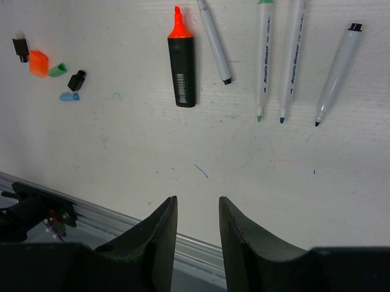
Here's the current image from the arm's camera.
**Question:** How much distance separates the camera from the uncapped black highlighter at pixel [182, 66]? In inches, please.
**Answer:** approx. 9.7 in

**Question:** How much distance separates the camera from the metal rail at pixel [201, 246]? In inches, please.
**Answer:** approx. 15.2 in

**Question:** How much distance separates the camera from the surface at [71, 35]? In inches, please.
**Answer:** approx. 12.1 in

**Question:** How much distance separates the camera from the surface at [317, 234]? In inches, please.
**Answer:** approx. 11.3 in

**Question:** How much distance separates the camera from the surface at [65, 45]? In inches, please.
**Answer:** approx. 12.6 in

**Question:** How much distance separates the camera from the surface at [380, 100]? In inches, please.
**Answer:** approx. 7.9 in

